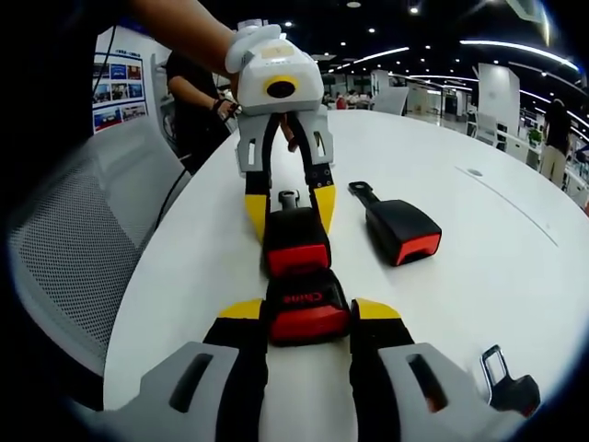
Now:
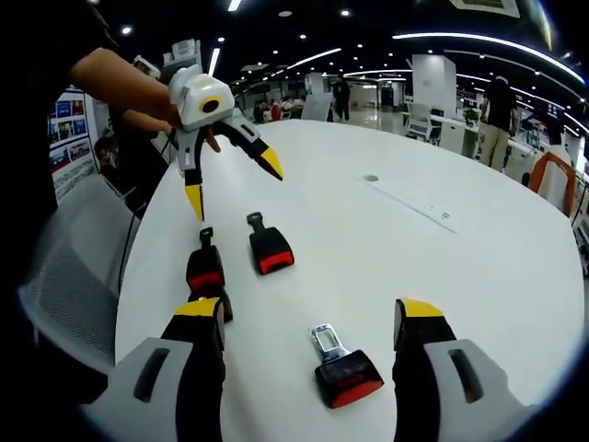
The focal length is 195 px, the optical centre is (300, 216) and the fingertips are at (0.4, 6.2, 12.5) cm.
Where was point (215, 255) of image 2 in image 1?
[315, 221]
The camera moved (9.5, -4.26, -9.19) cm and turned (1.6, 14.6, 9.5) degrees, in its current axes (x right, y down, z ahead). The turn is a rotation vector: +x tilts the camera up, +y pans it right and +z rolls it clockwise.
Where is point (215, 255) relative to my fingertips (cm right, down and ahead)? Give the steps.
Match in image 1: (315, 221)
Lens distortion: too large to triangulate
Estimated depth ≈ 25.7 cm
Right of the camera ≈ -12.1 cm
Down from the camera ≈ 5.6 cm
From the fingertips = (right, down, depth) − fingertips = (-12.1, 5.6, 25.7) − (0.4, 6.2, 12.5) = (-12.5, -0.6, 13.2) cm
Is that point where the fingertips would close? no
